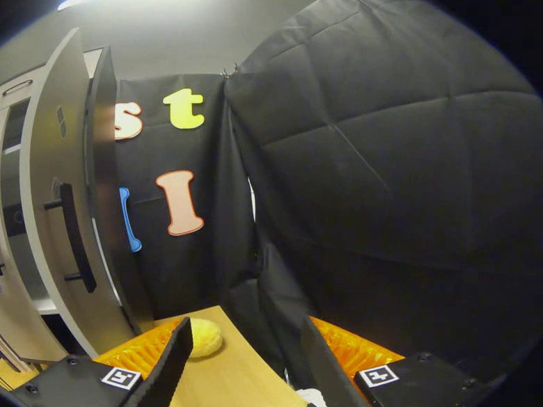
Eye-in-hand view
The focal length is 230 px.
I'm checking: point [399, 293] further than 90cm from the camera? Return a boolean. False
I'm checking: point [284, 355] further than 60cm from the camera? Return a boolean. True
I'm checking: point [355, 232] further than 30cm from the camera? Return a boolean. True
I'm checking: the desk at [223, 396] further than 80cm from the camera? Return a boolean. False
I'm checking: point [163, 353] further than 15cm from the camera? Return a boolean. False
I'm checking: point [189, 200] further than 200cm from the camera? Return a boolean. False
